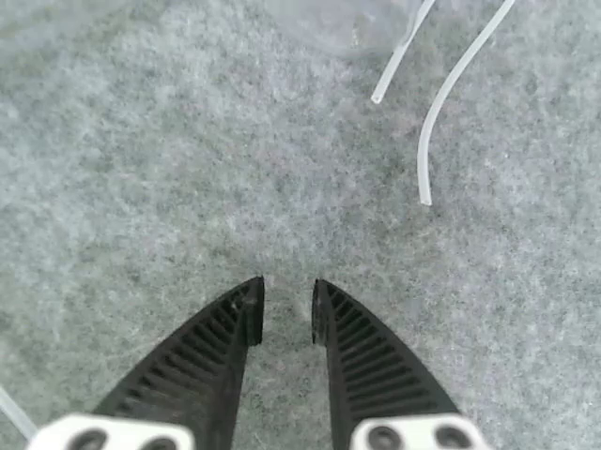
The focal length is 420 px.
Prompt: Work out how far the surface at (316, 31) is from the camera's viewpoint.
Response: about 141 millimetres

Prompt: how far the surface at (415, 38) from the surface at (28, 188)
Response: about 134 millimetres

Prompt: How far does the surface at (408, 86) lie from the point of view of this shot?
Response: about 150 millimetres

